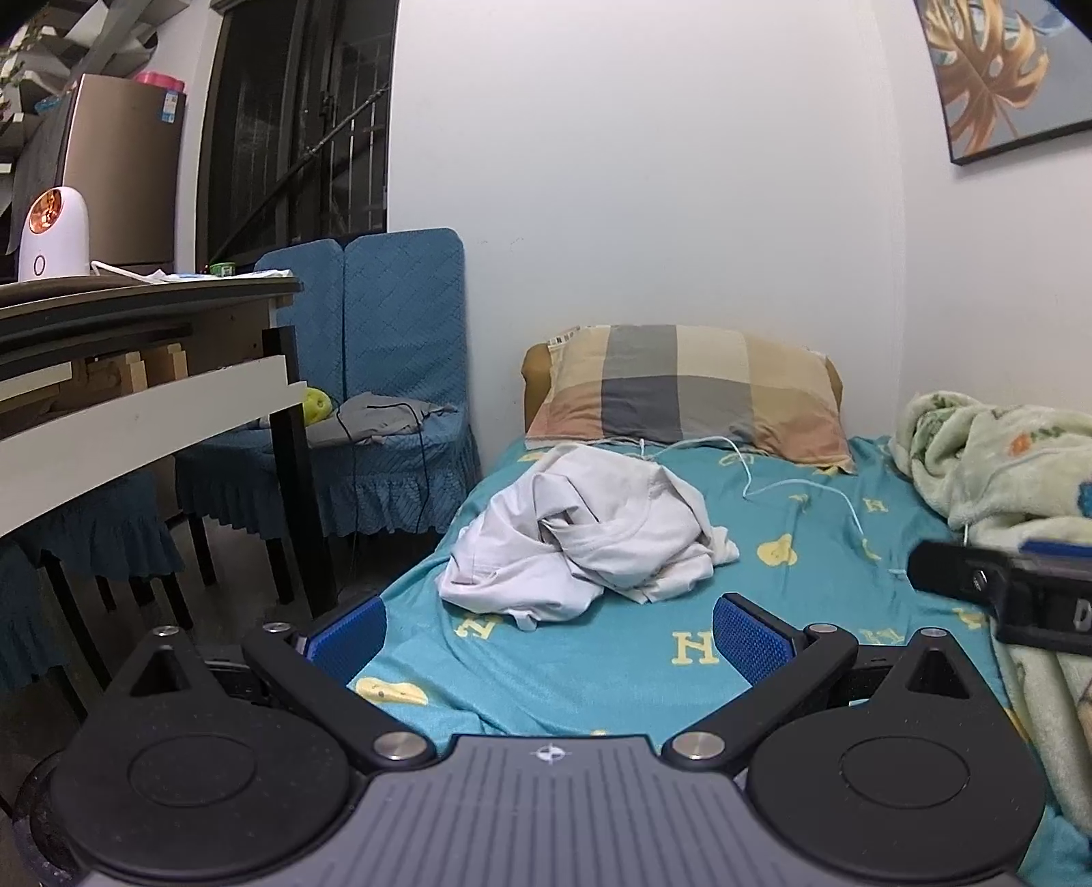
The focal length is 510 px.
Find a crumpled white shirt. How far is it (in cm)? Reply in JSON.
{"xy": [587, 540], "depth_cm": 49.6}
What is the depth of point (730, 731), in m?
0.064
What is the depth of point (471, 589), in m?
0.479
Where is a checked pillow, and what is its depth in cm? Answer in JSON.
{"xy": [690, 396], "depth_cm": 108.4}
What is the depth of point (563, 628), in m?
0.465
